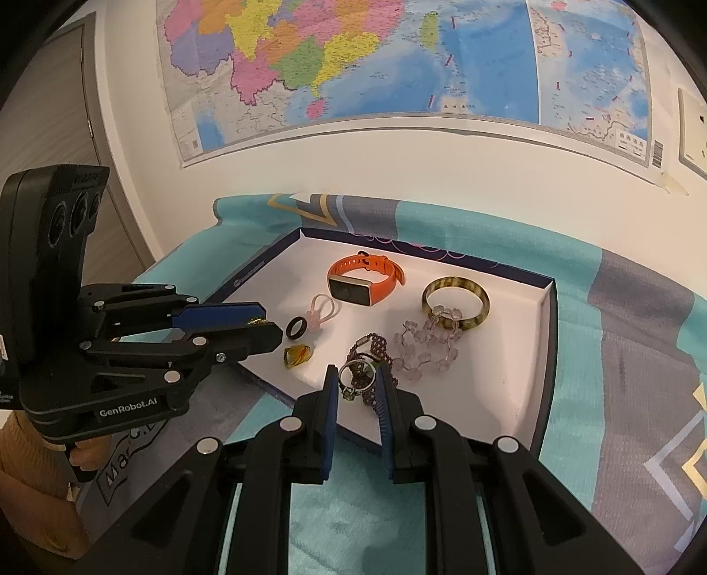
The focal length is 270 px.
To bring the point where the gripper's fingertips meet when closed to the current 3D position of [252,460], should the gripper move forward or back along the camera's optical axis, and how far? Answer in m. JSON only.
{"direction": "back", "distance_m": 0.068}

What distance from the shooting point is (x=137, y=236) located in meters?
1.019

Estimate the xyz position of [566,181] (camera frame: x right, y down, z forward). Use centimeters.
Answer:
(21.8, -12.9, 19.4)

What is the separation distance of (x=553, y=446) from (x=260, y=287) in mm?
305

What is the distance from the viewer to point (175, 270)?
0.379 metres

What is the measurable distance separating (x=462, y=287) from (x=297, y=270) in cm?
18.2

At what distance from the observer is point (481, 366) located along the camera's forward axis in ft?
0.602

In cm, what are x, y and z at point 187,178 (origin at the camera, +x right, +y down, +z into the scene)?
(-46.6, -35.5, 58.4)

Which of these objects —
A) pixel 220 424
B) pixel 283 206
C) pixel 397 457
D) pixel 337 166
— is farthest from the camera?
pixel 283 206

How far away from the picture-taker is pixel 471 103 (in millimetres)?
202

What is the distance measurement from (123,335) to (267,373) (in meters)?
0.119

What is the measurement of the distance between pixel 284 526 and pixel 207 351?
90 millimetres

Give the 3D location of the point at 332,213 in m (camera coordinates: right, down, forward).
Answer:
(-0.033, -0.134, 0.375)

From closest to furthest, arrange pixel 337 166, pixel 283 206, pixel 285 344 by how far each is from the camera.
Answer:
1. pixel 285 344
2. pixel 337 166
3. pixel 283 206

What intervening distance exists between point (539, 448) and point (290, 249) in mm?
318

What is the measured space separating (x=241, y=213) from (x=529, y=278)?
1.638 feet

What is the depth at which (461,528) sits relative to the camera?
0.040 m

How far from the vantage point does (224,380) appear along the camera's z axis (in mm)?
210

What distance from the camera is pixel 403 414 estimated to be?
87 mm

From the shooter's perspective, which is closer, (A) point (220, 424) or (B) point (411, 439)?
(B) point (411, 439)

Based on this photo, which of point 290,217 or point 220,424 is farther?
point 290,217

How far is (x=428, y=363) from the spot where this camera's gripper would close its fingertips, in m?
0.083

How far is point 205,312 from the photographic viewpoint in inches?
5.70

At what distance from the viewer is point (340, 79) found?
0.821 ft

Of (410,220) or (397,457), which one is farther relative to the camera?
(410,220)

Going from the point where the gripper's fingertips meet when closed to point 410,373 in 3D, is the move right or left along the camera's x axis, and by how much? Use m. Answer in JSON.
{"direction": "right", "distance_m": 0.039}

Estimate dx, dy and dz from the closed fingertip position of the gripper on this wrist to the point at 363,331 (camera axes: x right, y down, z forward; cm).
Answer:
(0.5, -1.5, 9.8)
